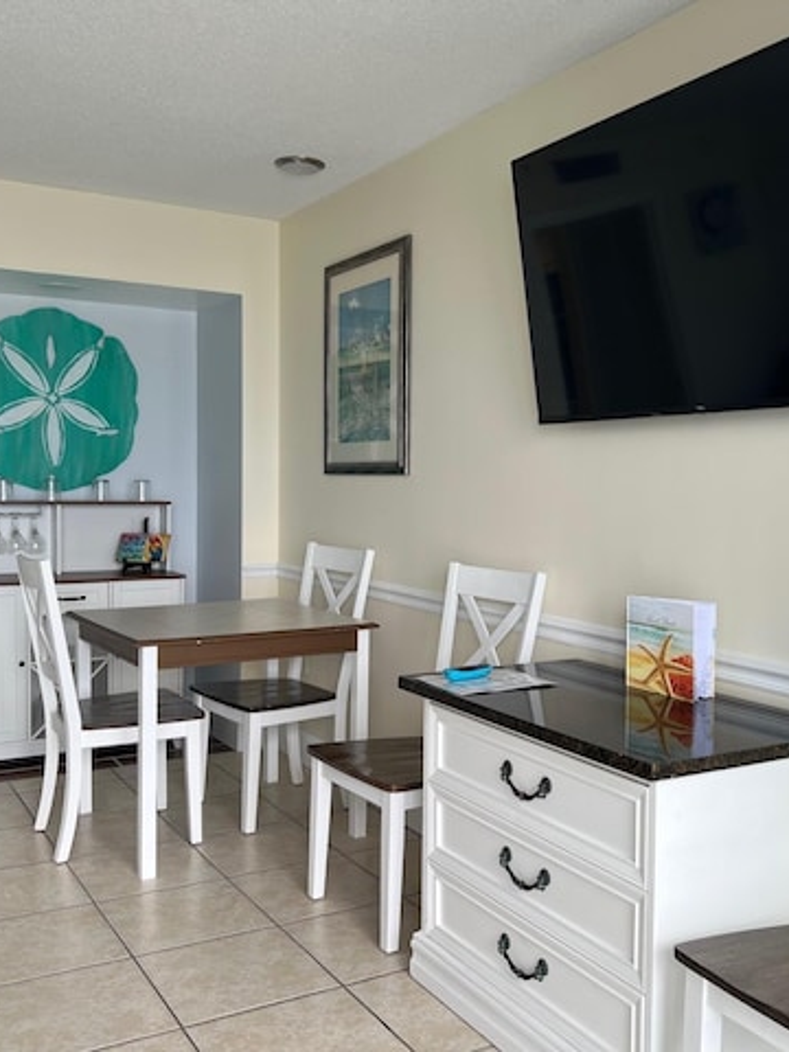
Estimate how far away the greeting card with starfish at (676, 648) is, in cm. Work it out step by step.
Edges: (670, 597), (670, 698)
Physical size ≈ 23.5 cm
Size in pixels = 698 − 597 = 101 px
Focal length ≈ 1030 px
Depth = focal length × physical size / size in pixels = 1030 × 23.5 / 101 = 239.7 cm
